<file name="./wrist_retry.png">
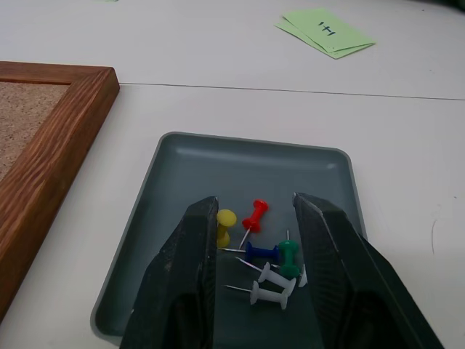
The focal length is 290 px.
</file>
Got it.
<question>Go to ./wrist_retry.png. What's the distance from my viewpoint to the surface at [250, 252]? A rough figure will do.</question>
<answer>around 0.12 m</answer>
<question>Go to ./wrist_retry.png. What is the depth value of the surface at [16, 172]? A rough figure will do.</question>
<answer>around 0.12 m</answer>
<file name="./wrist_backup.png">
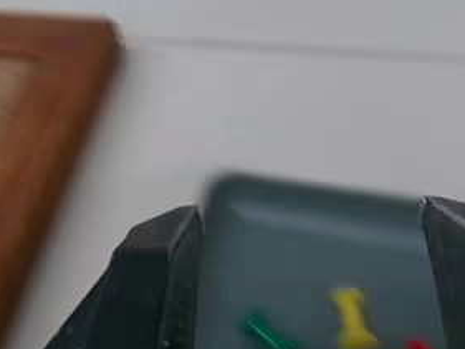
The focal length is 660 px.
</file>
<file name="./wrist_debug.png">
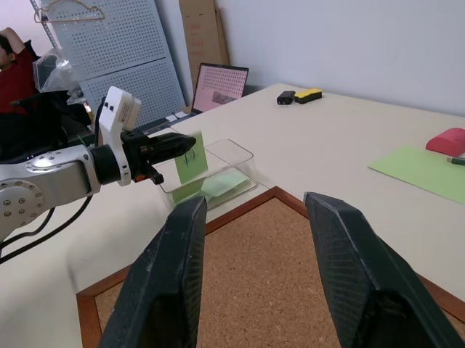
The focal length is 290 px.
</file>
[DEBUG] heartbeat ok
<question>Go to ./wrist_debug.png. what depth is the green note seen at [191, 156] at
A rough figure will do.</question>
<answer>around 0.42 m</answer>
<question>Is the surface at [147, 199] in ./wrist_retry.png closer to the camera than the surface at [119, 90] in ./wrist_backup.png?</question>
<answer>yes</answer>
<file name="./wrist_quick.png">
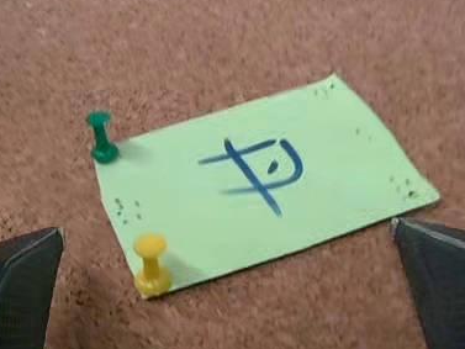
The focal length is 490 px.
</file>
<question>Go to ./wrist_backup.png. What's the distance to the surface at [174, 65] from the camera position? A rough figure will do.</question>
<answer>around 0.20 m</answer>
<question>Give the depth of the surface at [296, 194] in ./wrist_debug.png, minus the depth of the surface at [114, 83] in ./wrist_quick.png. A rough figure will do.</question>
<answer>0.25 m</answer>
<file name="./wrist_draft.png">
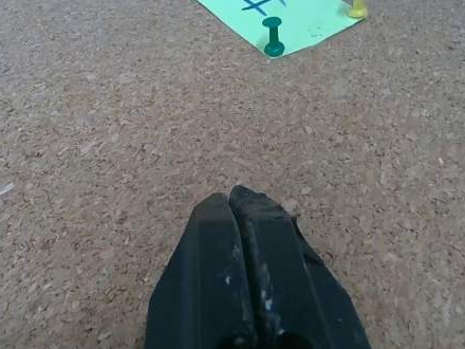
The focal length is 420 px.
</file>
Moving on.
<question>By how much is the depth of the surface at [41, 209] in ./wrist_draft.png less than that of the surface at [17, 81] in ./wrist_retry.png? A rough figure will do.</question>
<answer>0.05 m</answer>
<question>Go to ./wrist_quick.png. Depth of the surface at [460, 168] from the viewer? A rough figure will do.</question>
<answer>around 0.13 m</answer>
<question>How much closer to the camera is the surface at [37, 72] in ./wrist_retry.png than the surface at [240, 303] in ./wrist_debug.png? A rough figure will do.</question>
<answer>0.11 m</answer>
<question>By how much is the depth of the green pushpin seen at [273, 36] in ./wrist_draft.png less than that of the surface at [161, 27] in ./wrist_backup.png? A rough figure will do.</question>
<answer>0.06 m</answer>
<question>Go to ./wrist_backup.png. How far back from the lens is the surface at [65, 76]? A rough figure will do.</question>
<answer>around 0.18 m</answer>
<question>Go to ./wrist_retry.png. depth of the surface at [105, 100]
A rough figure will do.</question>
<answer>around 0.16 m</answer>
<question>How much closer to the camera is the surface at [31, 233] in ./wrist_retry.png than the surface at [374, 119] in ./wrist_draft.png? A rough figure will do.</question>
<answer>0.03 m</answer>
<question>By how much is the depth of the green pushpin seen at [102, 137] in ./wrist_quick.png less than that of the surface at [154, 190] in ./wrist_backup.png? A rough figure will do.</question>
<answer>0.05 m</answer>
